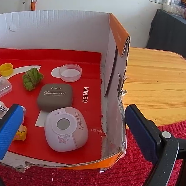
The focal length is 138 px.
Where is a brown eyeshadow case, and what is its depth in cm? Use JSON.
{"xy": [55, 97], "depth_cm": 16.9}
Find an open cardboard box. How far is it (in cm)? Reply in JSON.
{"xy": [45, 26], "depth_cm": 21.9}
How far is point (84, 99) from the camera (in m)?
0.183
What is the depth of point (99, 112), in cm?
16.7
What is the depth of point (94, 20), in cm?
20.4
